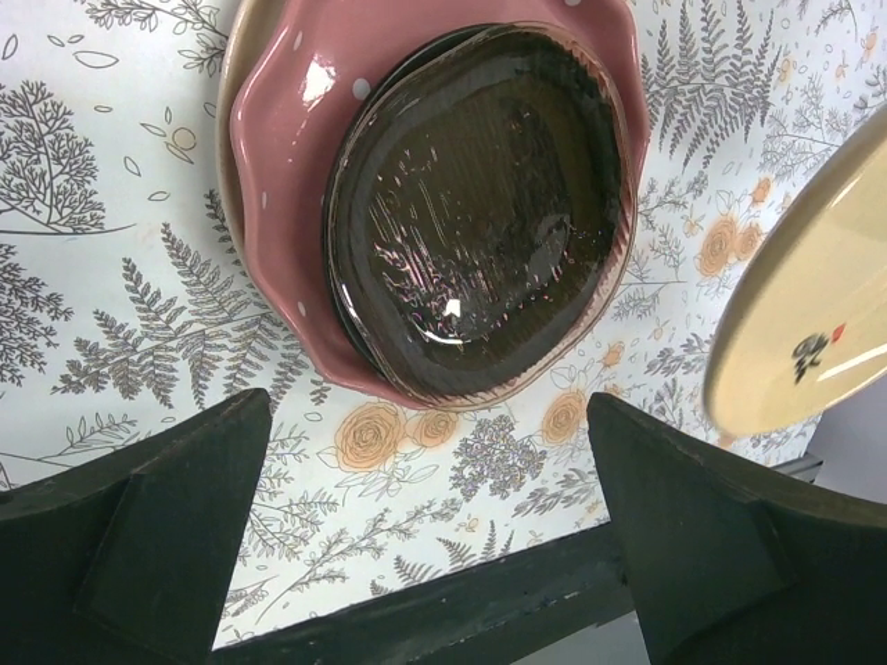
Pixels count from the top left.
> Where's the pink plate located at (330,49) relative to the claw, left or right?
Left.
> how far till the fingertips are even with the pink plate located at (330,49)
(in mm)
108 mm.
